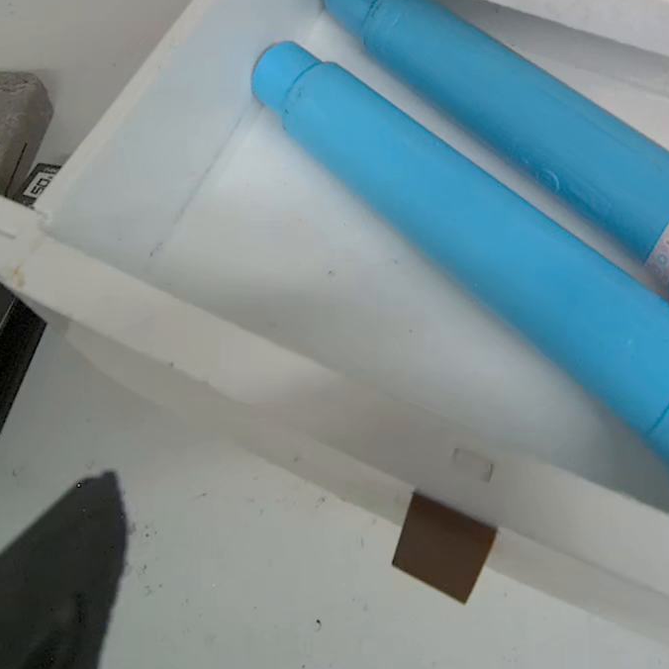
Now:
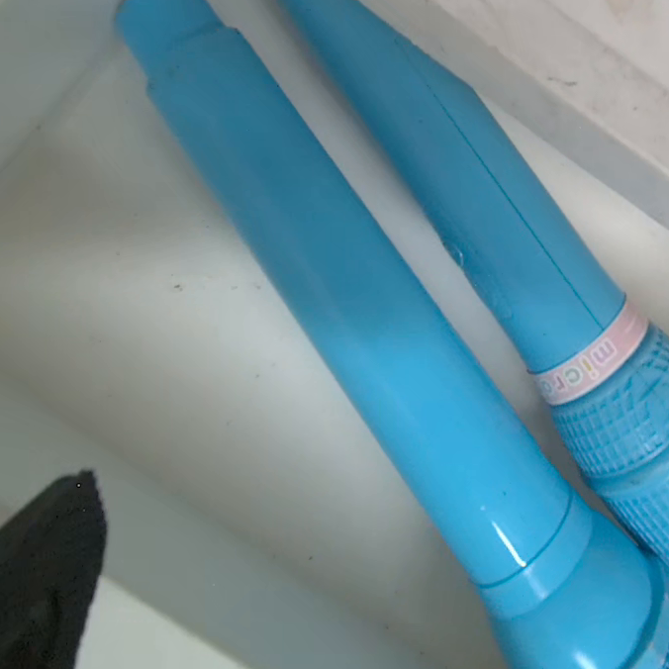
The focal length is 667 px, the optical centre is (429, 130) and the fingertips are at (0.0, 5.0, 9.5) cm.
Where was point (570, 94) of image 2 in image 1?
out of view
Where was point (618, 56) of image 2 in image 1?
out of view
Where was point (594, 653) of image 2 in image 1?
out of view
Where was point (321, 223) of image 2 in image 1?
[432, 172]
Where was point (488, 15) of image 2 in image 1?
out of view
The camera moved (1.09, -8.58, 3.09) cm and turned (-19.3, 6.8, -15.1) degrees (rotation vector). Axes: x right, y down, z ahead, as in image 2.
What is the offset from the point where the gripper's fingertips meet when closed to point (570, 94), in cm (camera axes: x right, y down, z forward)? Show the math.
Same point in image 1: out of view, so can't triangulate
Depth by eye ≈ 13.9 cm
Right of the camera = (x - centre x) × depth / focal length = (570 - 429) × 13.9 / 667 = 2.9 cm
Down from the camera = (y - centre y) × depth / focal length = (94 - 130) × 13.9 / 667 = -0.8 cm
From the fingertips = (right, down, depth) - fingertips = (2.9, -0.8, 13.9) - (0.0, 5.0, 9.5) = (2.9, -5.8, 4.4) cm
Between the fingers? no
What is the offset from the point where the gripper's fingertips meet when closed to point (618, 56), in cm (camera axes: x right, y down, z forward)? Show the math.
Same point in image 1: out of view, so can't triangulate
Depth by eye ≈ 14.4 cm
Right of the camera = (x - centre x) × depth / focal length = (618 - 429) × 14.4 / 667 = 4.1 cm
Down from the camera = (y - centre y) × depth / focal length = (56 - 130) × 14.4 / 667 = -1.6 cm
From the fingertips = (right, down, depth) - fingertips = (4.1, -1.6, 14.4) - (0.0, 5.0, 9.5) = (4.1, -6.6, 4.9) cm
Between the fingers? no
